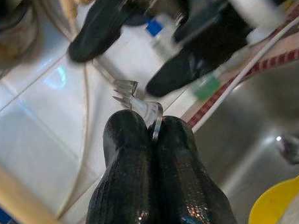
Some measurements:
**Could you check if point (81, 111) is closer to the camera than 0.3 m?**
No.

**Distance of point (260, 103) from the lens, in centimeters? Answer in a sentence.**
The range from the camera to point (260, 103) is 52.5 cm.

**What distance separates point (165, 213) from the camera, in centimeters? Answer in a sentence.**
Looking through the camera, point (165, 213) is about 6.1 cm away.

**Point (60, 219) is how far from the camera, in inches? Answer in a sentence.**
Seen from the camera, point (60, 219) lies at a depth of 19.9 in.

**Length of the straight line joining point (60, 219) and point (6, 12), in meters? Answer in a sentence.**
Point (60, 219) and point (6, 12) are 0.395 m apart.

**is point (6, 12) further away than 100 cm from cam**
No.

